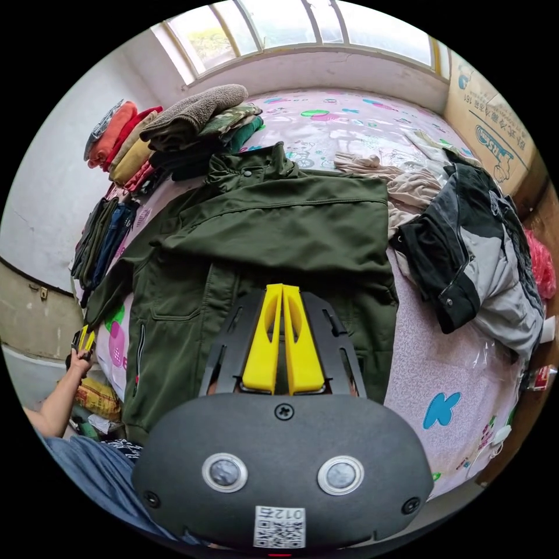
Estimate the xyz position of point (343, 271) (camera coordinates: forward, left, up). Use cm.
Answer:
(24.0, -9.5, 1.9)

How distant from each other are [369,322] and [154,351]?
441mm

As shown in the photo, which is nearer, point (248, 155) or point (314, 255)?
point (314, 255)

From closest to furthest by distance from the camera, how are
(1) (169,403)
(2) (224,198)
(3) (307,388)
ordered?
(3) (307,388), (1) (169,403), (2) (224,198)

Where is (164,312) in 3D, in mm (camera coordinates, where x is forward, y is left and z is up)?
(316, 267, -65)

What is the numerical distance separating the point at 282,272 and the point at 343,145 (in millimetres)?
504

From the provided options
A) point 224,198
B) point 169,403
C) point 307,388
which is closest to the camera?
point 307,388

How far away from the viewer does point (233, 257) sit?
0.920ft

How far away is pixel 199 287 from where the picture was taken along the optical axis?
0.320 metres

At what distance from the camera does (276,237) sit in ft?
0.957

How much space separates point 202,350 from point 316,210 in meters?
0.332

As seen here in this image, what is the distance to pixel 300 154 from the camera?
422 mm

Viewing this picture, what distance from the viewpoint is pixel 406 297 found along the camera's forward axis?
0.811 ft

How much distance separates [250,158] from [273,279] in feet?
1.264

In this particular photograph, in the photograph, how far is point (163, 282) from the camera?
34.4 centimetres

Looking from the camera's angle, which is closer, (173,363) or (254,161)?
(173,363)

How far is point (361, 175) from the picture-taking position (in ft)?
1.024

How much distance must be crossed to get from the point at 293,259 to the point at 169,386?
0.333 metres

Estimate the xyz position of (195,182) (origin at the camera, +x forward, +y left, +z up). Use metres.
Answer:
(0.487, 0.317, 0.373)

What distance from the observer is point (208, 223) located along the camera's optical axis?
1.073ft

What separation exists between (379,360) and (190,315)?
0.348 m

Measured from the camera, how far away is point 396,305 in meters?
0.224
